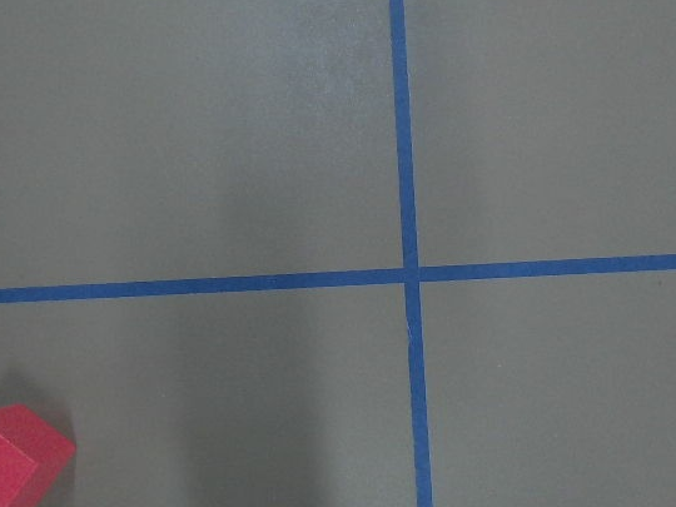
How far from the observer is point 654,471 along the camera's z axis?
0.376 m

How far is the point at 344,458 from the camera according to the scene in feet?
1.252

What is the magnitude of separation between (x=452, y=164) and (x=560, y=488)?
22.6 cm

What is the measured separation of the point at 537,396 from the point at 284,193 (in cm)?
21.8

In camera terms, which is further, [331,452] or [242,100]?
[242,100]

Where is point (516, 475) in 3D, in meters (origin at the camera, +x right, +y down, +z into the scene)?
(0.117, 0.145, 0.378)

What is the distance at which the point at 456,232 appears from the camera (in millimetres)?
395

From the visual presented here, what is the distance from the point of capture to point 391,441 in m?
0.382

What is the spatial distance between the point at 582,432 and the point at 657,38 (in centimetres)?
27.4

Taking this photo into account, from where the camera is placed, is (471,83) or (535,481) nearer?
(535,481)

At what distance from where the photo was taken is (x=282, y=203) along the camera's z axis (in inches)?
15.74

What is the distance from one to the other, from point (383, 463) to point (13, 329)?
270 millimetres

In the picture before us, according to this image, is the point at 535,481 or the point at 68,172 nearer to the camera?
the point at 535,481

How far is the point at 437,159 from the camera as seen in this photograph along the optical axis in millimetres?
400

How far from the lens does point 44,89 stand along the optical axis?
0.413 m

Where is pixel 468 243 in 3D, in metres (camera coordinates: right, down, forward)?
(0.089, -0.007, 0.394)

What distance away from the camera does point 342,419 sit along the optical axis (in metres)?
0.384

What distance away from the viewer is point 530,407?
382 mm

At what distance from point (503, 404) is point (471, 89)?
216 mm

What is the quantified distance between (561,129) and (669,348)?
16.2 cm

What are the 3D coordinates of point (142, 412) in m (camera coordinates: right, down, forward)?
(-0.133, 0.108, 0.388)
